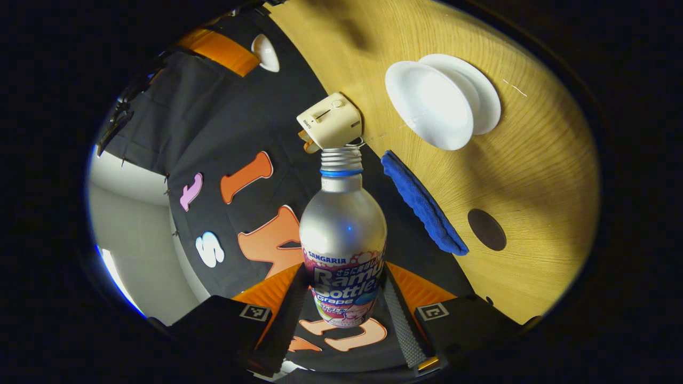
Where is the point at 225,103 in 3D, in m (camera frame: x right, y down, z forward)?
(-0.494, -0.442, 0.496)

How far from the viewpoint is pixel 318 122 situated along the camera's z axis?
1.368 feet

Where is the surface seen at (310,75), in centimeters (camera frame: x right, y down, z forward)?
(-12.4, -53.8, 51.2)

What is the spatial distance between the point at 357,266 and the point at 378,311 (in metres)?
0.533

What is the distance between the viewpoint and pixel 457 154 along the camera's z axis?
0.183m

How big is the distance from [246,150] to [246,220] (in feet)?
1.056

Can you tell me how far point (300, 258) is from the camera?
1.730 feet

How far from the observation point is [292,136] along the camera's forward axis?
0.590 m

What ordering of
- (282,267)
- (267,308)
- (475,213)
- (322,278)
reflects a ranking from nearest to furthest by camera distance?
(267,308)
(322,278)
(475,213)
(282,267)

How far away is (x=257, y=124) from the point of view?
0.559m

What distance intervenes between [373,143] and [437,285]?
58.7cm

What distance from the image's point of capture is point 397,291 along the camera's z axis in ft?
0.296

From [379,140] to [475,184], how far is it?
33.2cm

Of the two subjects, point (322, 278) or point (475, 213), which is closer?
point (322, 278)

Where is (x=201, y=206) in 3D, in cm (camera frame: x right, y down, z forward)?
(-75.0, 6.9, 68.9)

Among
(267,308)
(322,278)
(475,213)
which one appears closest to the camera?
(267,308)

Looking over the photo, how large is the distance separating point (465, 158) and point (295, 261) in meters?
0.567

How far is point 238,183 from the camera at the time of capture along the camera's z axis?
2.063 feet

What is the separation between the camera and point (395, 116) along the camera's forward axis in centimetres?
27.1

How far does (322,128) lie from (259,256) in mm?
550

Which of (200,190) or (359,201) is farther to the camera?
(200,190)

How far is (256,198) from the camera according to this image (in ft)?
2.109

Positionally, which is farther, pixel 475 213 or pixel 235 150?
pixel 235 150
